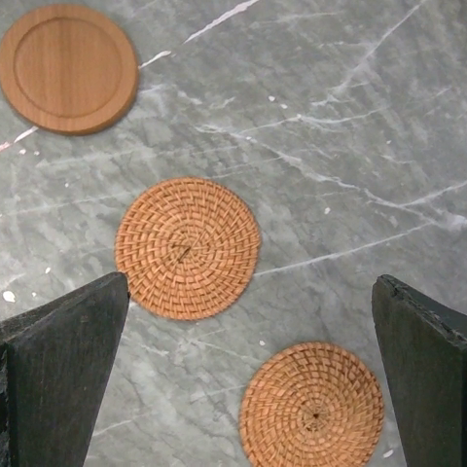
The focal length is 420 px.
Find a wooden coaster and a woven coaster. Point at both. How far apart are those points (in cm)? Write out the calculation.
Wooden coaster: at (67, 60), depth: about 28.4 cm
Woven coaster: at (187, 242), depth: about 29.3 cm
Offset in the image plane: about 14.7 cm
Depth offset = 29.3 - 28.4 = 0.9 cm
Total distance = sqrt(offset in the image plane^2 + depth offset^2) = sqrt(14.7^2 + 0.9^2) = 14.7 cm
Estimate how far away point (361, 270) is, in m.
0.320
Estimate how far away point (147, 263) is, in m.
0.288
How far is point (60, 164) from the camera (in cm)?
28.5
